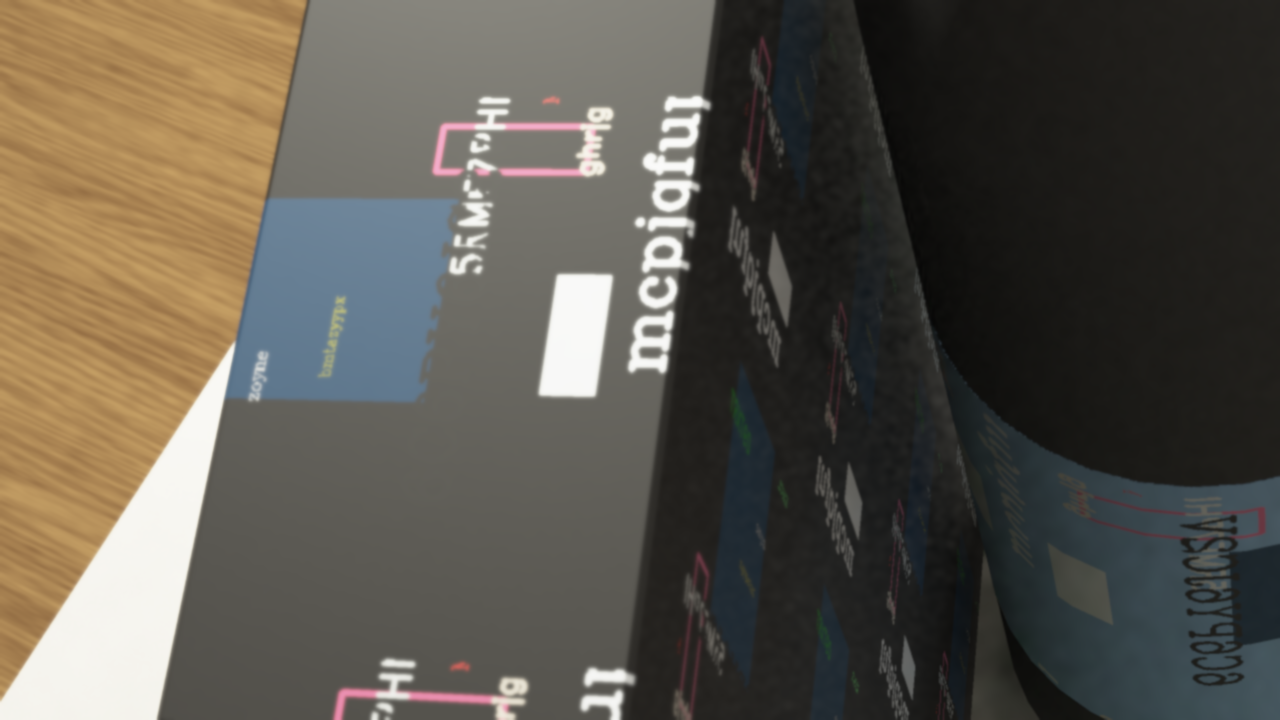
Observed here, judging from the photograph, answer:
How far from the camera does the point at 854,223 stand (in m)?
0.423

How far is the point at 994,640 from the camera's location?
583mm

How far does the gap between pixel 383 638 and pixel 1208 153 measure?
0.122 m

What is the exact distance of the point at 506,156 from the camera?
0.324m

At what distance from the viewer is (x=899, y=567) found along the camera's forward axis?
18.67 inches

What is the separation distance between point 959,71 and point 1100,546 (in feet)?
0.391

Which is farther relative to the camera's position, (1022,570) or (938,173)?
(1022,570)

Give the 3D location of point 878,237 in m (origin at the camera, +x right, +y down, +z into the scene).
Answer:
(0.038, -0.019, 0.446)

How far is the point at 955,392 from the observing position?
0.452 meters

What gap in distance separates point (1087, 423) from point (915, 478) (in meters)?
0.081

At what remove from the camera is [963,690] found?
0.563 meters

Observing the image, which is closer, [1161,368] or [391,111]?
[391,111]

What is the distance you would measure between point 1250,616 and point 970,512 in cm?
10.8

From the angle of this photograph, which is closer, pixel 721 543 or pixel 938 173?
pixel 721 543

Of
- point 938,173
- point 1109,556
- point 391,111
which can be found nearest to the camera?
point 391,111

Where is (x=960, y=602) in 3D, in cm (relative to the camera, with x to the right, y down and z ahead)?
(6.3, 4.8, 55.5)

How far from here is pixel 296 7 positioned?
1641 millimetres

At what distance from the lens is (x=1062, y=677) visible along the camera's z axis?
52.5 centimetres

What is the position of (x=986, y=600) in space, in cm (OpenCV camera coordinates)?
(7.2, 5.0, 58.8)

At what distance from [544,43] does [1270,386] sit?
0.409 ft

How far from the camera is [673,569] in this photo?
30.9cm

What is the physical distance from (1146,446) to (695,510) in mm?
116

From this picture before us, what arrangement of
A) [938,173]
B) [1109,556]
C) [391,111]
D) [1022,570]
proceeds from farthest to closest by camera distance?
[1022,570] > [1109,556] > [938,173] > [391,111]
